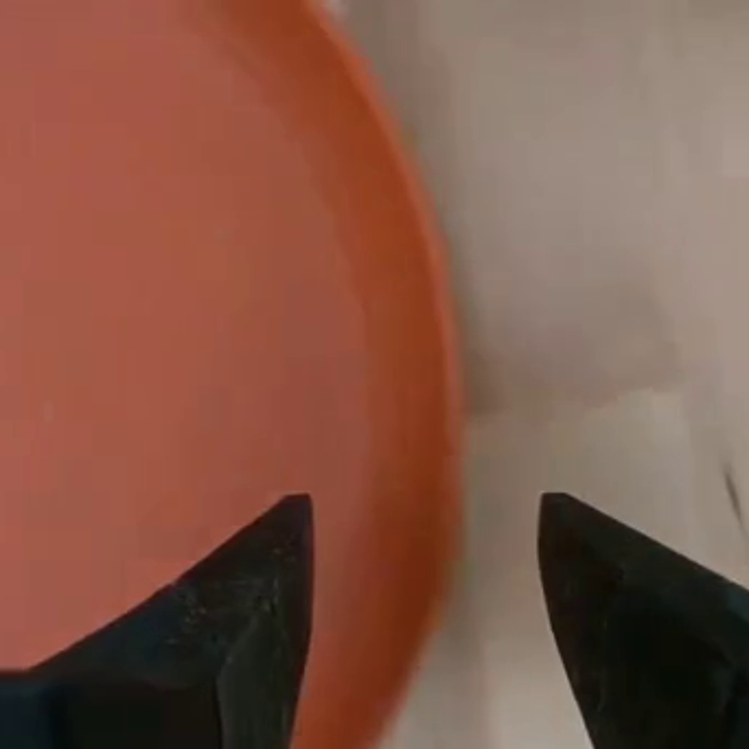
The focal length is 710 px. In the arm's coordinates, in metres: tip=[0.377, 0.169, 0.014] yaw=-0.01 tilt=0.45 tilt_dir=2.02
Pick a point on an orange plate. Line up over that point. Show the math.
Orange plate: at (58, 296)
Going straight down, the gripper lands at: (443, 509)
Offset right in the picture: about -0.074 m
Offset up in the picture: about 0.038 m
Picture right, in the arm's axes = (cos(yaw), sin(yaw)) = (cos(-0.01), sin(-0.01)) = (1.000, -0.010)
Picture up, in the arm's axes = (-sin(yaw), cos(yaw)) = (0.010, 1.000)
Move = offset right * picture right + offset up * picture up = -0.074 * (1.000, -0.010) + 0.038 * (0.010, 1.000) = (-0.074, 0.039) m
Goal = tip + move = (0.377, 0.169) + (-0.074, 0.039) = (0.303, 0.208) m
Distance to move = sqrt((-0.074)^2 + 0.039^2) = 0.084 m
Lined up to begin with (within 0.02 m)? 0.084 >= 0.02, so no
